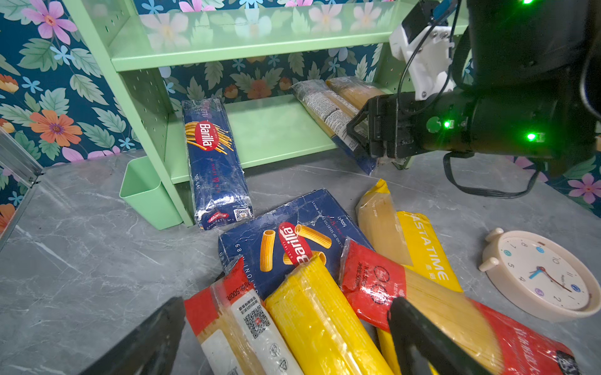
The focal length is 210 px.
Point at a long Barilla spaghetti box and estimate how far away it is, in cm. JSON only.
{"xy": [220, 190], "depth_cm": 24.2}
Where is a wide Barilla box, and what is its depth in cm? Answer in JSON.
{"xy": [305, 229], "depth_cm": 33.2}
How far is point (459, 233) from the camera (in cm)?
39.8
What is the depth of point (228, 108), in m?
0.440
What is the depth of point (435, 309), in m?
0.252
